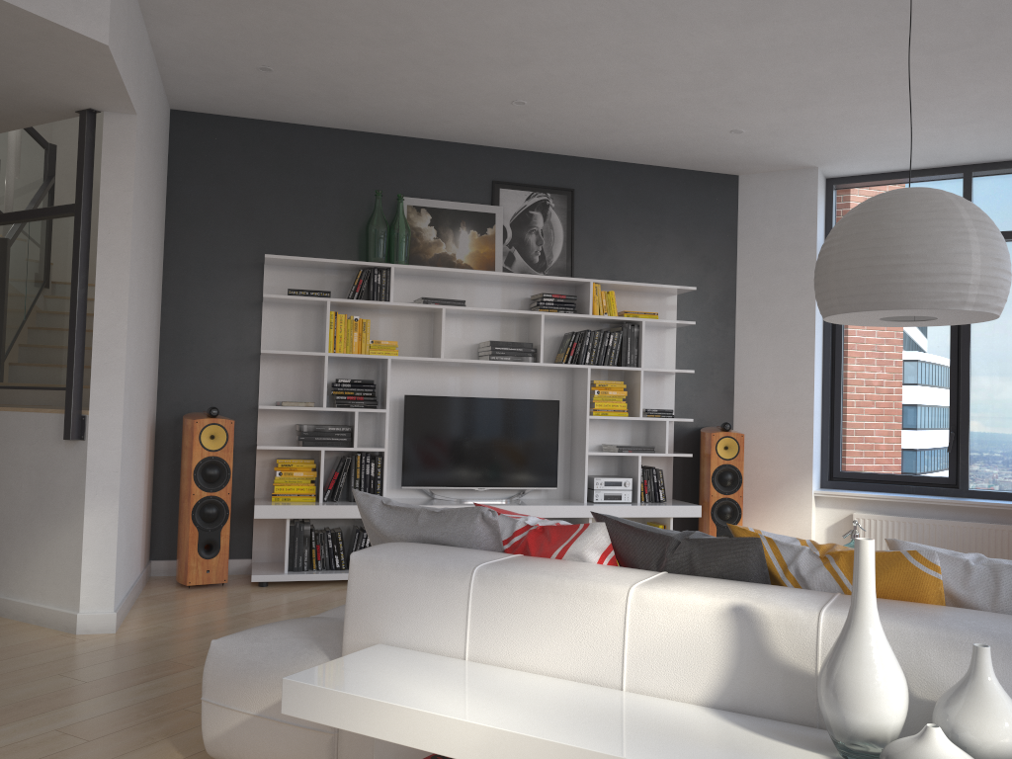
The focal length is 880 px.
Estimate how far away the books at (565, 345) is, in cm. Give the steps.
Opposite edges: (571, 331), (558, 363)
Real size ≈ 23.8 cm
Apparent size = √((571 - 558)² + (363 - 331)²) = 35 px
Distance from the camera = focal length × real size / apparent size = 880 × 23.8 / 35 = 598.4 cm
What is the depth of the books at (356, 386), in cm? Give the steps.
Opposite edges: (331, 384), (375, 387)
Real size ≈ 29.4 cm
Apparent size = √((375 - 331)² + (387 - 384)²) = 44 px
Distance from the camera = focal length × real size / apparent size = 880 × 29.4 / 44 = 588.0 cm
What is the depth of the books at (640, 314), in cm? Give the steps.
Opposite edges: (618, 313), (658, 315)
Real size ≈ 29.3 cm
Apparent size = √((658 - 618)² + (315 - 313)²) = 40 px
Distance from the camera = focal length × real size / apparent size = 880 × 29.3 / 40 = 644.6 cm
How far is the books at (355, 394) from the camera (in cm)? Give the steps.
Opposite edges: (330, 393), (375, 393)
Real size ≈ 29.6 cm
Apparent size = 375 - 330 = 45 px
Distance from the camera = focal length × real size / apparent size = 880 × 29.6 / 45 = 578.8 cm
